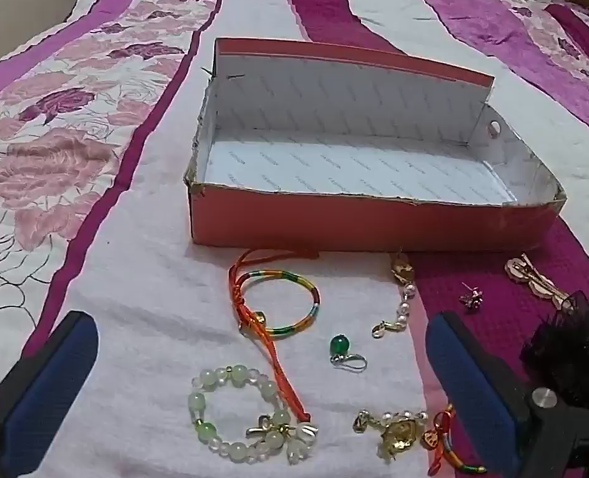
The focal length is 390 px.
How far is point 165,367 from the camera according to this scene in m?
0.169

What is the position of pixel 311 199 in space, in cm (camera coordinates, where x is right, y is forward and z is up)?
(0.9, 20.6, 2.1)

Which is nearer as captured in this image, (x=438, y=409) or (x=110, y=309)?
(x=438, y=409)

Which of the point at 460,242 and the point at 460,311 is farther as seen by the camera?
the point at 460,242

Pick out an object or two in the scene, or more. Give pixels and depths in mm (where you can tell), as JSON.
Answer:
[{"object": "bead bracelet", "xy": [244, 414]}, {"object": "bed", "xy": [150, 299], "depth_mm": 195}, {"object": "box", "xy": [376, 186]}]

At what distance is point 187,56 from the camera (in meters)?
0.492

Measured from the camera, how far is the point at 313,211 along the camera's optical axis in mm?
212

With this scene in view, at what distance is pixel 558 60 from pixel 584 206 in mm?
1017

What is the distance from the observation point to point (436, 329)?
10.6 centimetres

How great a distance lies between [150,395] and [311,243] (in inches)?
4.99

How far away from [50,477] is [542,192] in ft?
1.209

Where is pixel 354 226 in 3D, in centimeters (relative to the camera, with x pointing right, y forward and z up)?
(3.5, 22.2, 0.7)

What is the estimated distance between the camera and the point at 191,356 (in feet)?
0.576

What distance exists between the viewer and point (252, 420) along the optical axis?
6.13 inches

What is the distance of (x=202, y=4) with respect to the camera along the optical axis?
83.3 cm

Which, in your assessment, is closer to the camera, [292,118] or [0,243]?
[0,243]

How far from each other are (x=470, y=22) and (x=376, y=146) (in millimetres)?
982

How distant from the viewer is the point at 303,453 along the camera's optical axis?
0.482ft
